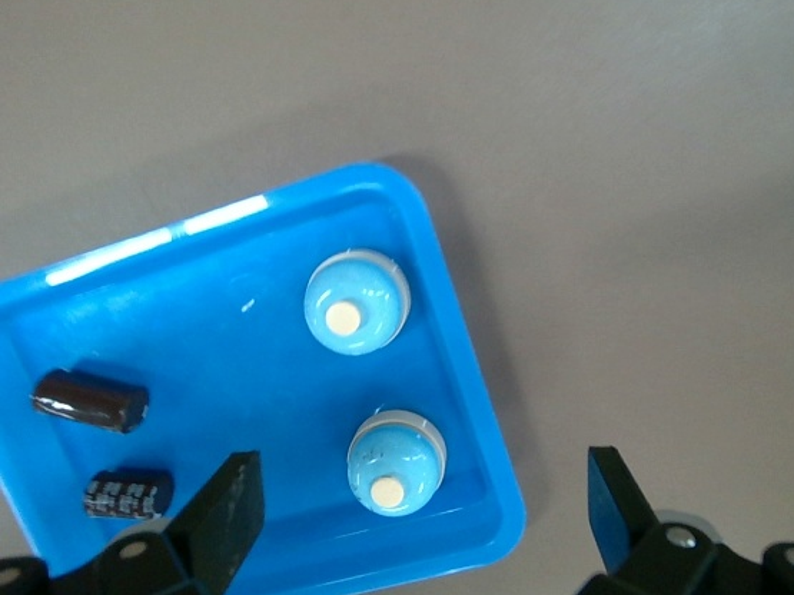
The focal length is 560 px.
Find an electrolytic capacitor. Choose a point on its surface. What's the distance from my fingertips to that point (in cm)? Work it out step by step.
Where the fingertips would meet: at (424, 458), depth ~ 16.4 cm
Electrolytic capacitor: at (125, 494), depth ~ 35.9 cm
Ahead = object depth - fingertip depth = 35.9 - 16.4 = 19.5 cm
Right of the fingertips ~ -20.9 cm
Down from the fingertips ~ 9.6 cm
Distance = sqrt(ahead**2 + right**2 + down**2) = sqrt(19.5**2 + (-20.9)**2 + 9.6**2) = 30.2 cm
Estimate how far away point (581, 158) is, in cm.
32.8
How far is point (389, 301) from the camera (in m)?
0.323
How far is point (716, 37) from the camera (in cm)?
31.0
